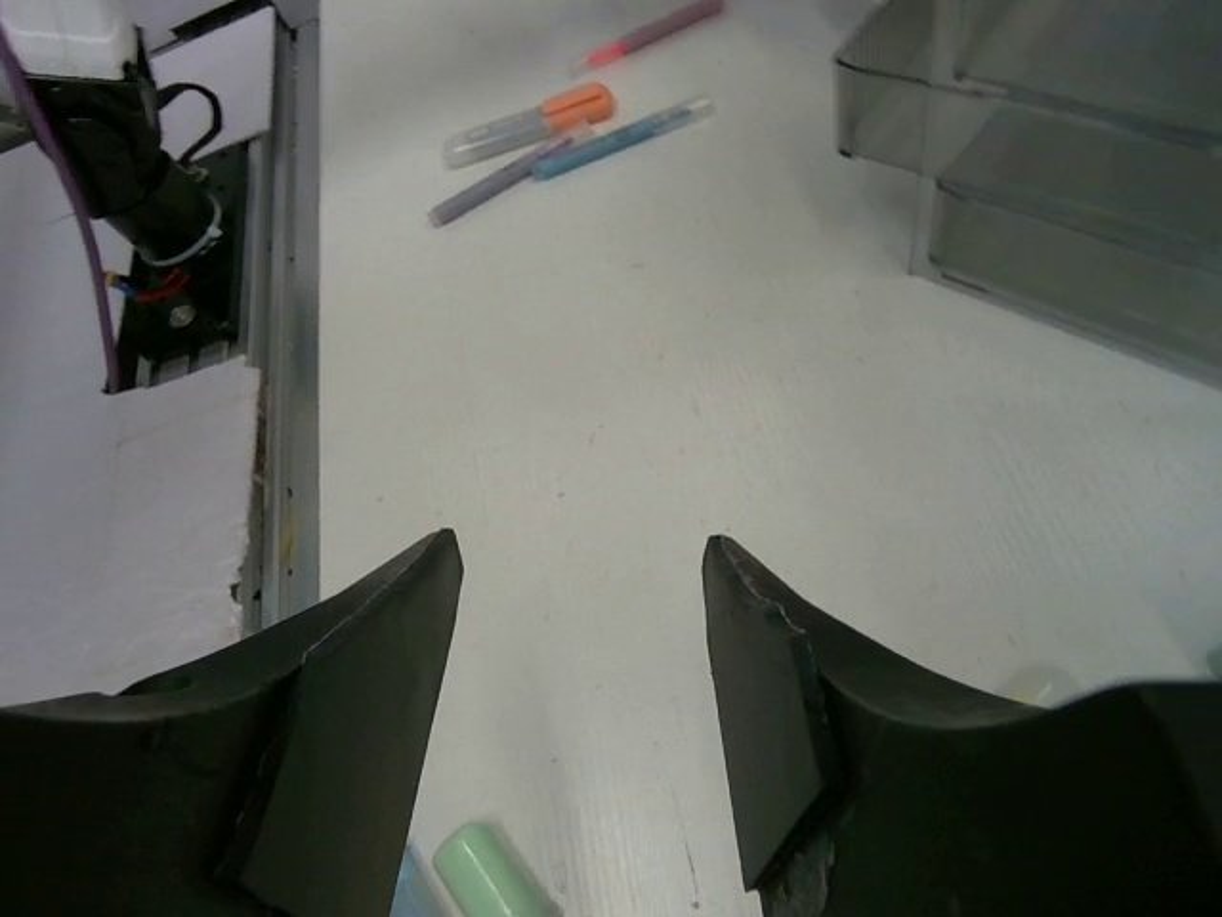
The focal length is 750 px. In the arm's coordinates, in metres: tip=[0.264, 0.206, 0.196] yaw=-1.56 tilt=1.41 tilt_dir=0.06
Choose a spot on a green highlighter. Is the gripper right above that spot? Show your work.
Green highlighter: pixel (478, 864)
Where the gripper would land: (702, 724)
Offset right in the image ≈ -0.092 m
Offset up in the image ≈ -0.051 m
Image right, in the arm's axes = (cos(yaw), sin(yaw)) = (cos(-1.56), sin(-1.56)) = (0.011, -1.000)
Image up, in the arm's axes = (-sin(yaw), cos(yaw)) = (1.000, 0.011)
Move = offset right · image right + offset up · image up = -0.092 · (0.011, -1.000) + (-0.051) · (1.000, 0.011) = (-0.052, 0.091) m
Goal = tip + move = (0.264, 0.206) + (-0.052, 0.091) = (0.212, 0.297) m
Distance to move = √((-0.052)² + 0.091²) = 0.105 m
Lined up (within 0.02 m)? 0.105 ≥ 0.02, so no
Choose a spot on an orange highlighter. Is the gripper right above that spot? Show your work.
Orange highlighter: pixel (587, 104)
Where the gripper would land: (702, 724)
Offset right in the image ≈ -0.054 m
Offset up in the image ≈ 0.385 m
Image right, in the arm's axes = (cos(yaw), sin(yaw)) = (cos(-1.56), sin(-1.56)) = (0.011, -1.000)
Image up, in the arm's axes = (-sin(yaw), cos(yaw)) = (1.000, 0.011)
Move = offset right · image right + offset up · image up = -0.054 · (0.011, -1.000) + 0.385 · (1.000, 0.011) = (0.384, 0.058) m
Goal = tip + move = (0.264, 0.206) + (0.384, 0.058) = (0.648, 0.264) m
Distance to move = √(0.384² + 0.058²) = 0.388 m
Lined up (within 0.02 m)? 0.388 ≥ 0.02, so no
